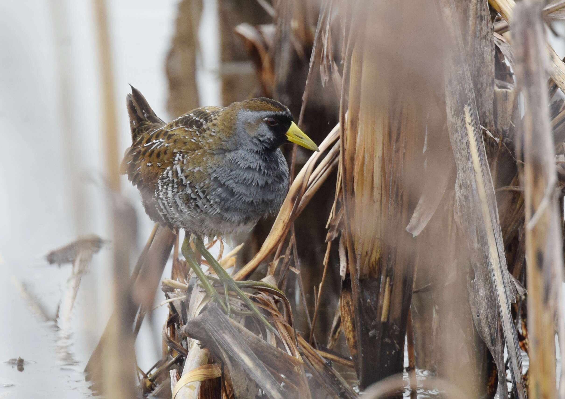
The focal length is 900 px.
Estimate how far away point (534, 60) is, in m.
0.375
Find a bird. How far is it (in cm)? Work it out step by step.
Pixel: (212, 174)
Edge pixels: (200, 108), (229, 313)
Apparent span = √((229 − 200)² + (313 − 108)²) = 207 px
True span ≈ 13.5 cm
Depth = focal length × true span ÷ apparent span = 900 × 13.5 ÷ 207 = 58.7 cm
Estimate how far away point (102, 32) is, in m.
0.369
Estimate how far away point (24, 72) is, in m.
0.408
